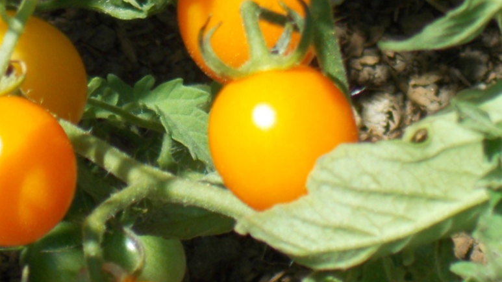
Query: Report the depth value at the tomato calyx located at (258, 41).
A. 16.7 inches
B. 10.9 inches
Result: B
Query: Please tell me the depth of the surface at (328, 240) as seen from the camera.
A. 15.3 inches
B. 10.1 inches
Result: B
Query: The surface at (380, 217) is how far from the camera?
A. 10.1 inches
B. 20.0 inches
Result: A
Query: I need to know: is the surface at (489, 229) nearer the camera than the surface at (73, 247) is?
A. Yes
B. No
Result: A
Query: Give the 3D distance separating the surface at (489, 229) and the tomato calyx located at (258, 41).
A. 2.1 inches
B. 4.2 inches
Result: A
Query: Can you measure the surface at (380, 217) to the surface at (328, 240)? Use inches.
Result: 0.4 inches.
